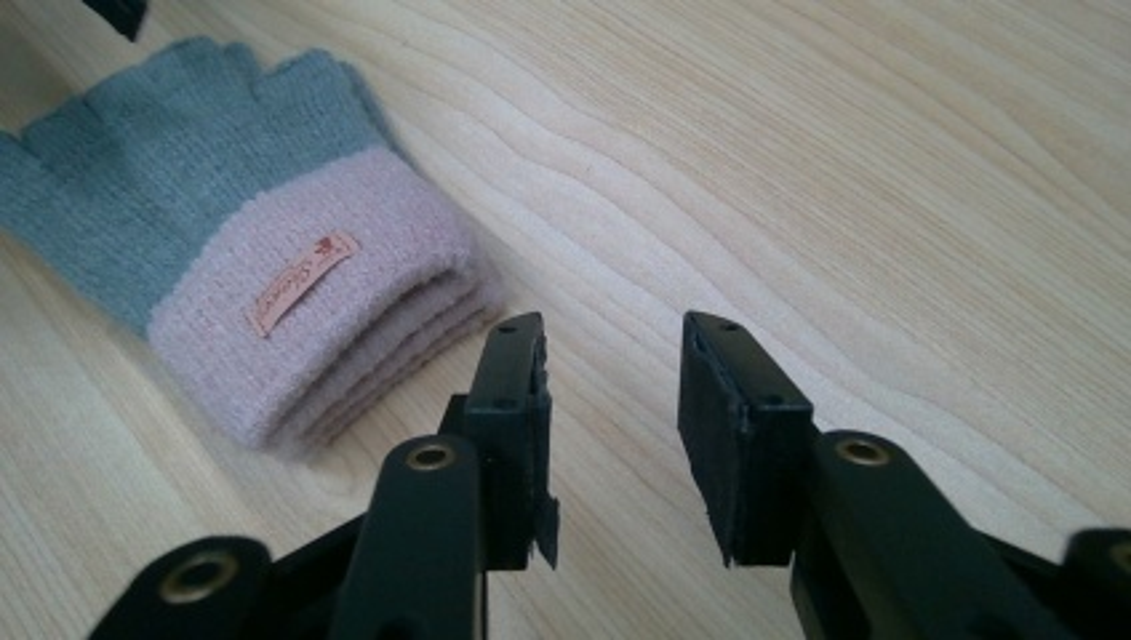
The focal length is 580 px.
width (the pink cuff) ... 7.9 cm.
